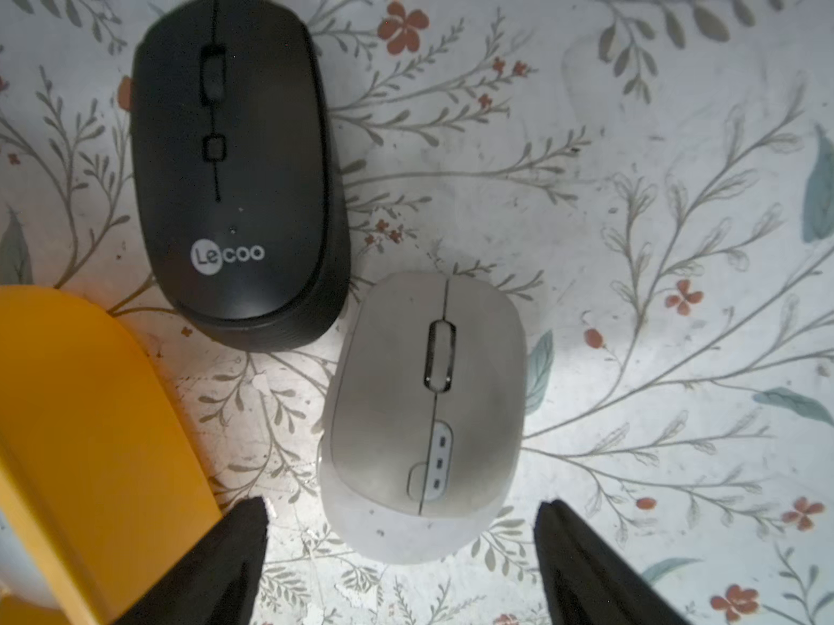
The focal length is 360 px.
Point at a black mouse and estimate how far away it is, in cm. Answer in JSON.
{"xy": [234, 166], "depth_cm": 10.5}
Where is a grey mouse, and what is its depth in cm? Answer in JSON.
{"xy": [426, 409], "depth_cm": 10.7}
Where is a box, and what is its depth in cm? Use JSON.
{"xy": [47, 388], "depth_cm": 9.5}
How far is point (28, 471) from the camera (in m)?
0.083
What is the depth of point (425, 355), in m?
0.109
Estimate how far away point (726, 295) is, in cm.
13.1
